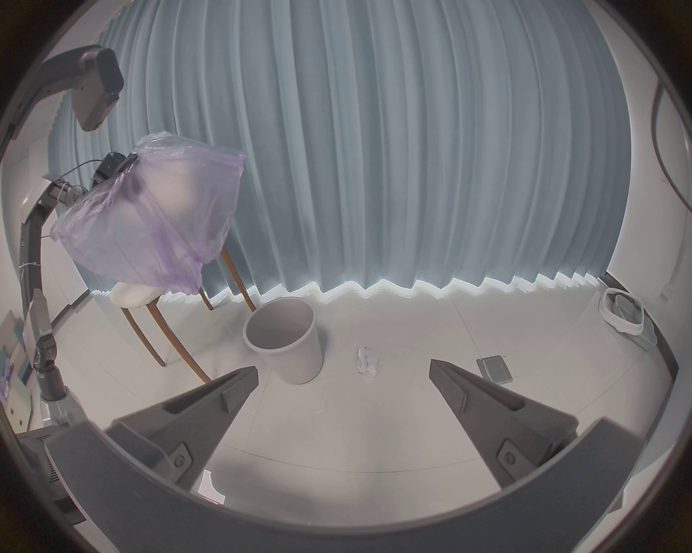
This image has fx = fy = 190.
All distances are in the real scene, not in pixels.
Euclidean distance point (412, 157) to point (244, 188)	700 mm
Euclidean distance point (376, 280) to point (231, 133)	971 mm
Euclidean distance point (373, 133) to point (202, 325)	1143 mm
